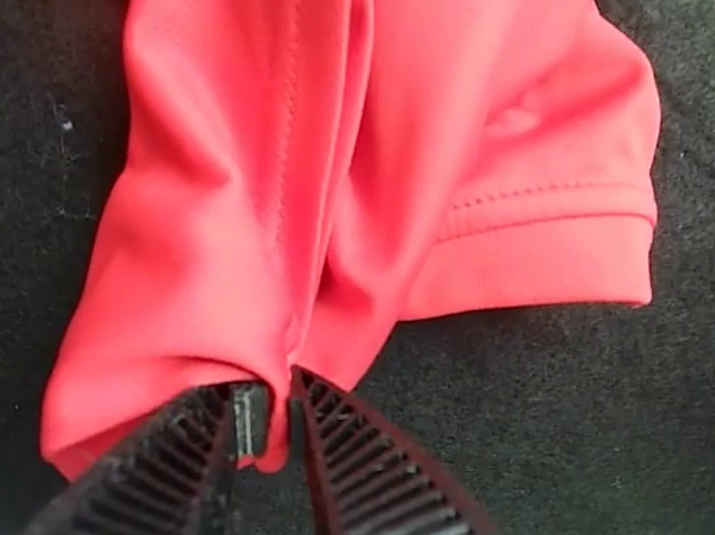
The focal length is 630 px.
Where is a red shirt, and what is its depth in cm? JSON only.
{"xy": [379, 141], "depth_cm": 14.2}
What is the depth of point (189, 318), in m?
0.130
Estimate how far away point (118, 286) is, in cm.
14.0
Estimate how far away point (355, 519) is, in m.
0.088
